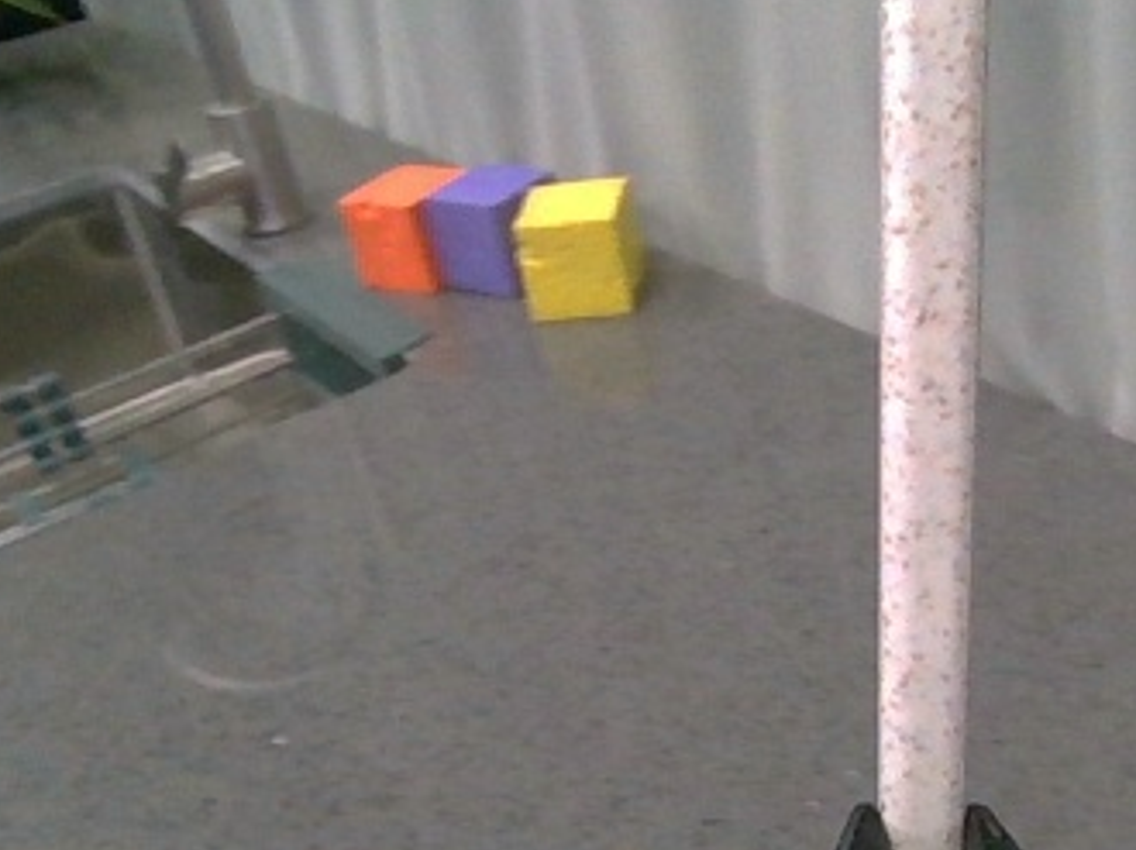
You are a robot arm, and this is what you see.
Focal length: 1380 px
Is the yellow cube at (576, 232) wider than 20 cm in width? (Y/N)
N
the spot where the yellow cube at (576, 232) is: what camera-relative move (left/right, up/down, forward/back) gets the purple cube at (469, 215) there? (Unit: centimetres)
7.4 cm right, 2.2 cm down and 4.9 cm back
